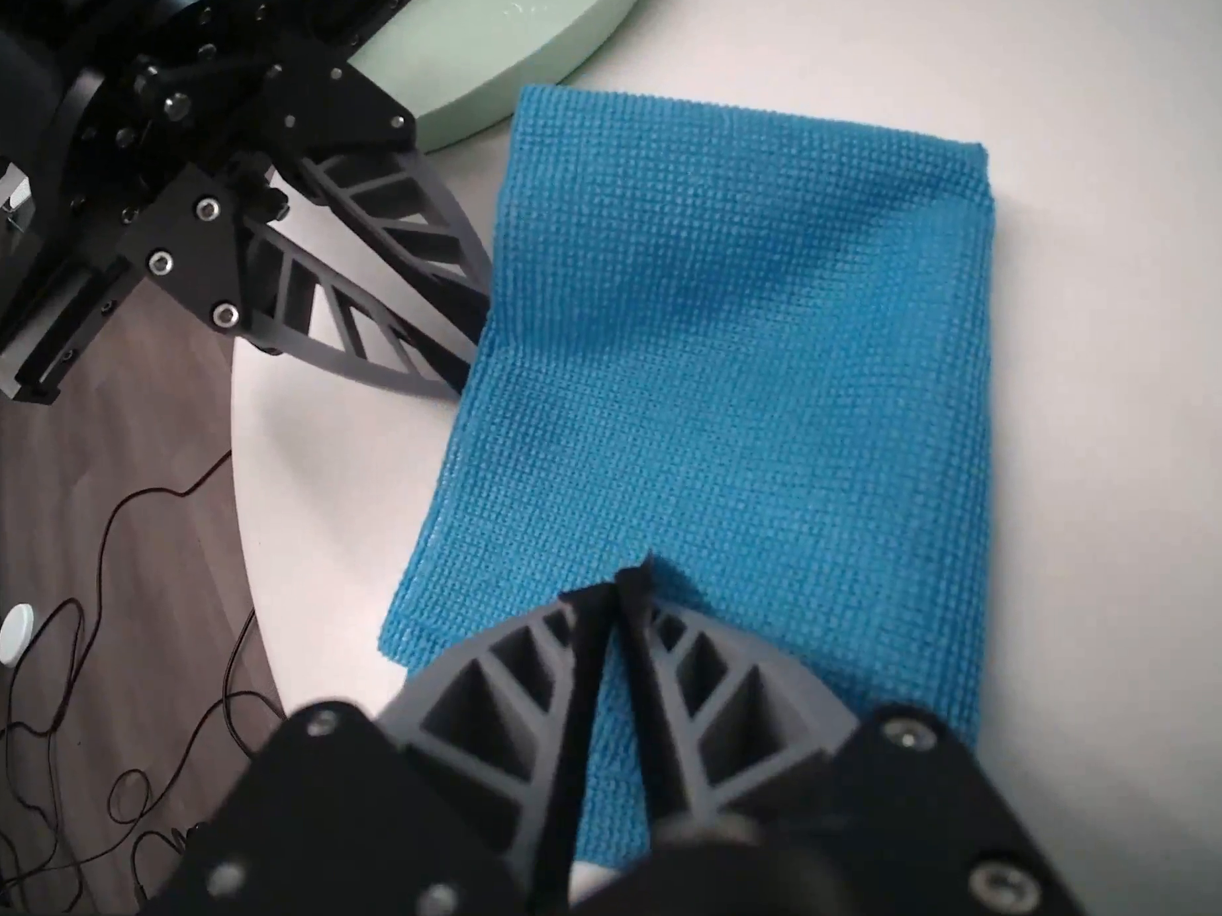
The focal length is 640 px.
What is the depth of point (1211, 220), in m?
0.12
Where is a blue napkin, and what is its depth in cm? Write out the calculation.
Pixel: (734, 365)
Endpoints: (471, 376), (988, 442)
Apparent size = √((988 - 471)² + (442 - 376)²) = 521 px
Physical size ≈ 11.1 cm
Distance from the camera = focal length · physical size / apparent size = 640 · 11.1 / 521 = 13.6 cm
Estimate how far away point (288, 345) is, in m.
0.14
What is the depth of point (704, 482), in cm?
12.8
